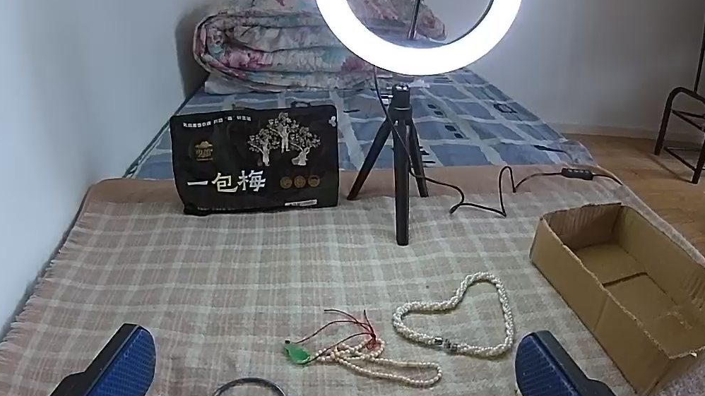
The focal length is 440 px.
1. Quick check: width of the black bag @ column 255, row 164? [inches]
About 5.8 inches.
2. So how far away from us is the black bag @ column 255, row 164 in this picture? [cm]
About 60.6 centimetres.
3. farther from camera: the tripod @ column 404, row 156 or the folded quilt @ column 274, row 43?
The folded quilt.
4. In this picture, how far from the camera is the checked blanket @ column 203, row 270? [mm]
About 506 millimetres.
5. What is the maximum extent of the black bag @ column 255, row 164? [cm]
About 24.0 centimetres.
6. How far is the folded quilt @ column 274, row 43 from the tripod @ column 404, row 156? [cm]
About 79.6 centimetres.
